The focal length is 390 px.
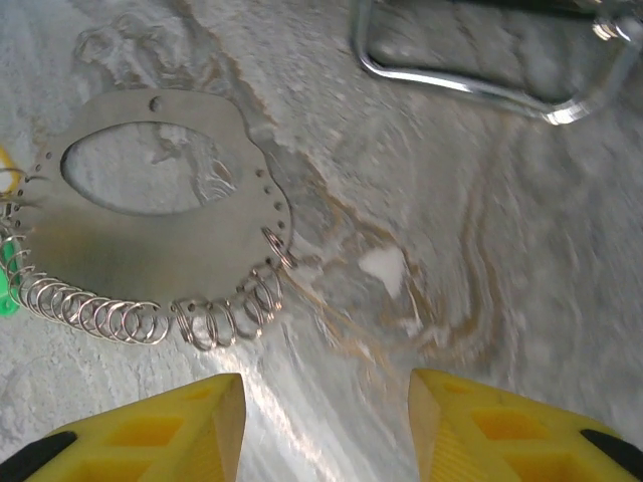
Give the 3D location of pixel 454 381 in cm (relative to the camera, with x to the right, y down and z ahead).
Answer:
(2.8, 3.0, 8.3)

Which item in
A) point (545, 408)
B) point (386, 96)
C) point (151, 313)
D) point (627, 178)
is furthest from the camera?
point (151, 313)

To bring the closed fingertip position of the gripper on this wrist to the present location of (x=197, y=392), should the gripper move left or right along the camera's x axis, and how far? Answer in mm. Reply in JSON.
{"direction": "left", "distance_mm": 27}

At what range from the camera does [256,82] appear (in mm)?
196

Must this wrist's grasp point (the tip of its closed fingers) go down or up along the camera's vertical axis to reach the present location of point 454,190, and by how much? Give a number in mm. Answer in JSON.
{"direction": "up", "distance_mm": 57}

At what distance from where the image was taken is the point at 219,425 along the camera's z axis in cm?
7.4

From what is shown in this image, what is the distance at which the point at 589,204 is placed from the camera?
0.152 meters

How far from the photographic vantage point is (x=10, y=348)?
22.6cm

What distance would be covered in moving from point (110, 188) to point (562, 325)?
230mm

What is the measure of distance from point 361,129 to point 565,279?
0.105m

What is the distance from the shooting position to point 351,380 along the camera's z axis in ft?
0.562

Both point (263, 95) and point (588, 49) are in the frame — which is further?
point (263, 95)

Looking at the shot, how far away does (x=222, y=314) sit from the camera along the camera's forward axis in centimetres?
19.1

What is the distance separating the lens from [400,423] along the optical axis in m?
0.164

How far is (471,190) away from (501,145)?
22 mm

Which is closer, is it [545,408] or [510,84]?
[545,408]

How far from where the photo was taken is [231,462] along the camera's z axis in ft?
0.271

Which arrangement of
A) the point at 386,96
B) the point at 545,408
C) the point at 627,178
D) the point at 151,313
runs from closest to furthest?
1. the point at 545,408
2. the point at 627,178
3. the point at 386,96
4. the point at 151,313

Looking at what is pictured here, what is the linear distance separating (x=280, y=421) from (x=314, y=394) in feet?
0.069

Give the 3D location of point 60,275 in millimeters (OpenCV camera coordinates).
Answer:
(-148, 19, 220)

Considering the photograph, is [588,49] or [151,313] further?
[151,313]

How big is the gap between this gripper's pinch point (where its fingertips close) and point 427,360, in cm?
8.3

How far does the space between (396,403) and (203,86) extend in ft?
0.593

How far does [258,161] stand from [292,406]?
11.6 cm

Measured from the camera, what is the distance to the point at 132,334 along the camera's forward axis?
20.3 centimetres

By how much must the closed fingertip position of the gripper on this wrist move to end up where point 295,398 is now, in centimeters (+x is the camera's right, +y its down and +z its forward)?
(-1.3, 3.6, 8.4)

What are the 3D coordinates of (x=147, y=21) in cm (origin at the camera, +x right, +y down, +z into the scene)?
(-9.9, -12.4, 21.9)
